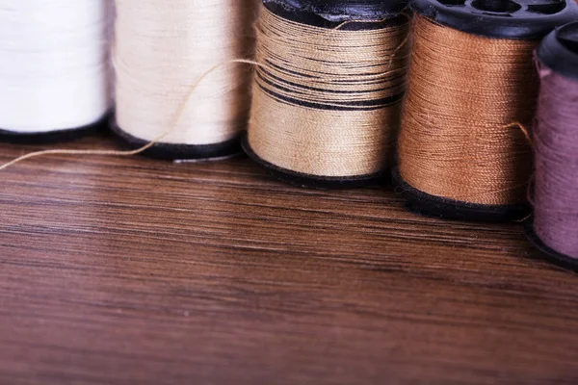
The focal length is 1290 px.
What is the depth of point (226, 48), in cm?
21.9
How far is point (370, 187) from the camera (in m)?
0.220
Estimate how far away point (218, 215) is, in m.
0.210
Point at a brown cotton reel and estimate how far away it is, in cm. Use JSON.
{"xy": [328, 97], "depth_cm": 20.8}
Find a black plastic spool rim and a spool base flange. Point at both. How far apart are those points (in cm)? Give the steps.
Black plastic spool rim: pixel (179, 148), depth ≈ 22.4 cm
Spool base flange: pixel (306, 177), depth ≈ 21.5 cm
Difference in the image plane ≈ 2.3 cm
Depth difference = 22.4 − 21.5 = 0.9 cm
Distance = √(difference in the image plane² + depth difference²) = √(2.3² + 0.9²) = 2.5 cm
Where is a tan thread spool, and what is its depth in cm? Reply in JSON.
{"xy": [468, 115], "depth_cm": 19.8}
